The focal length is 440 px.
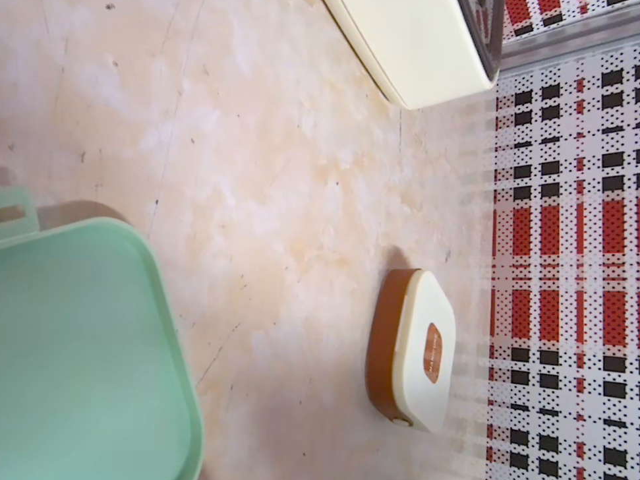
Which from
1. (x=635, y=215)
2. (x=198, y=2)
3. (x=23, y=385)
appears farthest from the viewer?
(x=635, y=215)

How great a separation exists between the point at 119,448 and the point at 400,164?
32.1cm

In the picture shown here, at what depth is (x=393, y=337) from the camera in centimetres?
33.7

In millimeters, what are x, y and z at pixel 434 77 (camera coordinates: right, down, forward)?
(72, -103, 346)

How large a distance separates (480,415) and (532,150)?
1.260 ft

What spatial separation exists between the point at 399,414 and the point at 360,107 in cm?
21.0

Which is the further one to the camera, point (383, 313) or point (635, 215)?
point (635, 215)

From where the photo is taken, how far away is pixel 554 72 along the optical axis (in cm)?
79.7

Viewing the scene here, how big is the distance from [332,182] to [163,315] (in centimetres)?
16.4

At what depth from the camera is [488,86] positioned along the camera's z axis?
357mm

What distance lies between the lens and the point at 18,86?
0.12 m

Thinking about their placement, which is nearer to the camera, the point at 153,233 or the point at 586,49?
the point at 153,233

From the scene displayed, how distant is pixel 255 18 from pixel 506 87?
675 mm

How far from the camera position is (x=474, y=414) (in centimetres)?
60.2

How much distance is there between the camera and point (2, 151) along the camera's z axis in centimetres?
11.7

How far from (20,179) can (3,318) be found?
0.04 meters

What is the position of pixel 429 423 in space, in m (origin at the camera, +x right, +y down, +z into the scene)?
(0.078, 0.132, 0.364)

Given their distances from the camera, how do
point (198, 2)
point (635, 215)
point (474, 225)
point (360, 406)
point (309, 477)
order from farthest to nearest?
point (635, 215)
point (474, 225)
point (360, 406)
point (309, 477)
point (198, 2)

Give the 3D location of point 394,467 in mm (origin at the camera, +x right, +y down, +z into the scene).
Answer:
(56, 174, 380)

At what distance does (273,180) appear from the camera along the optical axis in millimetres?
245

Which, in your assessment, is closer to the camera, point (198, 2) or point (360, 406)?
point (198, 2)

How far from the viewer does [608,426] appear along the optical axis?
0.68 meters

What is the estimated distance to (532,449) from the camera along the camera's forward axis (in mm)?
708
